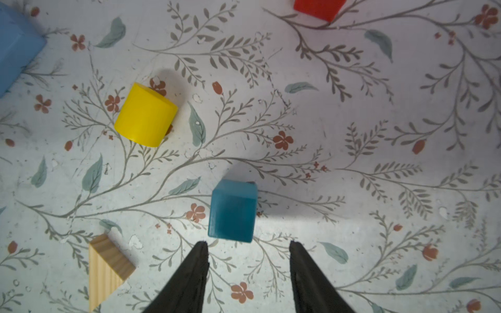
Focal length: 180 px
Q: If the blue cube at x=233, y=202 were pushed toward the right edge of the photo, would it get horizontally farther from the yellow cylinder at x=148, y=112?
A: yes
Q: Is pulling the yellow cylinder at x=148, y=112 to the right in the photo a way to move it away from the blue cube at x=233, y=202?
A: no
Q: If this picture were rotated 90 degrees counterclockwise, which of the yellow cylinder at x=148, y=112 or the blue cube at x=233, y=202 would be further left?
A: the yellow cylinder
